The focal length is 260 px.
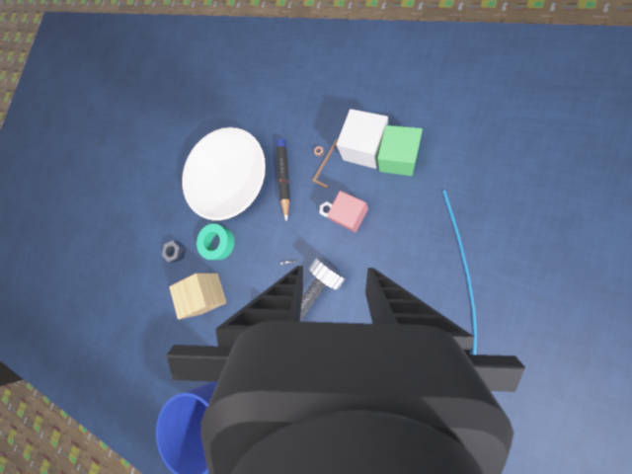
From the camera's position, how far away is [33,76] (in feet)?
2.177

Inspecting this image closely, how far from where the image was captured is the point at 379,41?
1.333 ft

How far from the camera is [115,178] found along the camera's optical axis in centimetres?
53.3

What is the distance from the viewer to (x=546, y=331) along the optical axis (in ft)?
0.989

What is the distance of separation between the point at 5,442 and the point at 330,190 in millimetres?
2526

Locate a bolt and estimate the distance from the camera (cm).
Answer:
(318, 285), 35.2 cm

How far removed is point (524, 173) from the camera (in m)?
0.328

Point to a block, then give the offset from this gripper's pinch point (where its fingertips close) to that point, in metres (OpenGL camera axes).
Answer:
(348, 211), offset (0.031, 0.059, -0.190)

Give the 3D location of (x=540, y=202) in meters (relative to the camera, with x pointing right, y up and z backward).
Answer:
(0.273, 0.041, -0.319)

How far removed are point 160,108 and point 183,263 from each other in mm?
318

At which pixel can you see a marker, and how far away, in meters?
[282, 175], 0.407 meters

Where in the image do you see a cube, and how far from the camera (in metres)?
(362,137), 0.340 metres

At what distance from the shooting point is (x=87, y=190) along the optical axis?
552mm

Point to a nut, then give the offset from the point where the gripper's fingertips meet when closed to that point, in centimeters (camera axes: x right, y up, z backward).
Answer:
[323, 207], offset (0.0, 6.9, -23.4)

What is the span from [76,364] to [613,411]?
802 mm

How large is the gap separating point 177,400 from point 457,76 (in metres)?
0.569

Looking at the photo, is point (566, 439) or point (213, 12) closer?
point (566, 439)

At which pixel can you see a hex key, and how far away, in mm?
[327,157], 402 mm

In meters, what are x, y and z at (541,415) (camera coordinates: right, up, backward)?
(0.252, -0.199, -0.293)

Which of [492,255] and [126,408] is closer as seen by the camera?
[492,255]

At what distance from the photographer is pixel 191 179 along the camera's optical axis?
1.459 feet

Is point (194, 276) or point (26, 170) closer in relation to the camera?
point (194, 276)

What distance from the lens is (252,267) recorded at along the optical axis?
0.419m
